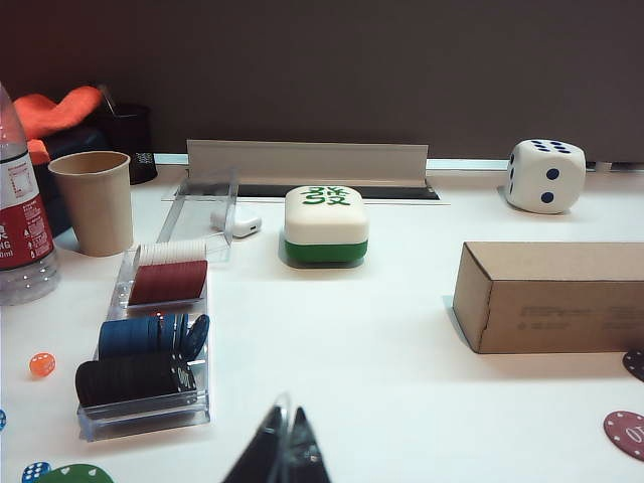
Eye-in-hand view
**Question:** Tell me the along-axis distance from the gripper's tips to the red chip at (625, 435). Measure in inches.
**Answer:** ~5.3 in

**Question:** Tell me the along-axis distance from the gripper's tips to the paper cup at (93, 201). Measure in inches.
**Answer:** ~13.6 in

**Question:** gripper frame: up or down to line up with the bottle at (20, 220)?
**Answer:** Down

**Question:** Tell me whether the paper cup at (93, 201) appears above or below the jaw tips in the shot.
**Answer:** Above

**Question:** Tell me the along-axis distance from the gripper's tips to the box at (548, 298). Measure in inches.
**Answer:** ~8.5 in

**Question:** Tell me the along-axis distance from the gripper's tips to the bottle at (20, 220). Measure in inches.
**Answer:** ~10.6 in

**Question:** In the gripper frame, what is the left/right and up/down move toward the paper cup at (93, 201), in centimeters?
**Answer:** Left 22.6 cm and down 10.3 cm

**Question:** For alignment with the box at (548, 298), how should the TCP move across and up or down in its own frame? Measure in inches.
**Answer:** Right 6.7 in and down 4.8 in

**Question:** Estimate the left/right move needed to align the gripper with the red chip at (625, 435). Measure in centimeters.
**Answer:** Right 19.7 cm

